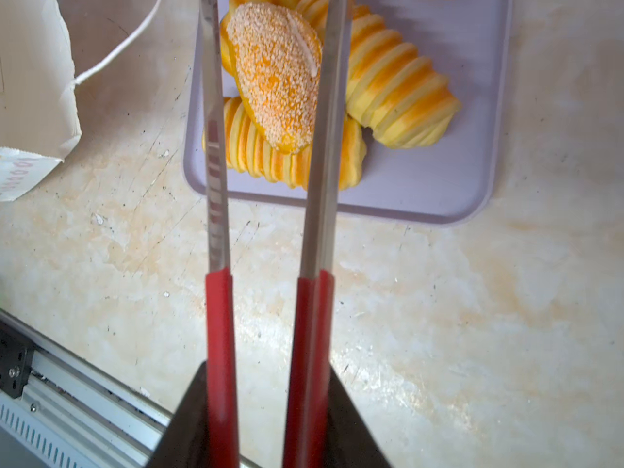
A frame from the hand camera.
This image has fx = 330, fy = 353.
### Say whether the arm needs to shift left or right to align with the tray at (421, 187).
It's right for the tray.

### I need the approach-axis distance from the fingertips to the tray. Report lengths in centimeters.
Looks like 16.9 centimetres.

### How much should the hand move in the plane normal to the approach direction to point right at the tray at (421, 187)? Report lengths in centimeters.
Shift 12.6 centimetres right and 2.0 centimetres down.

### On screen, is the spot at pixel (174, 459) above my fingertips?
No.

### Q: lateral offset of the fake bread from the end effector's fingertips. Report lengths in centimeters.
1.0 centimetres right.

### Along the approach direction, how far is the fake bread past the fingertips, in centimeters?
Estimated 16.0 centimetres.

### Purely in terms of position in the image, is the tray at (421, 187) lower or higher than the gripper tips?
In the image, the tray at (421, 187) appears higher than the gripper tips.

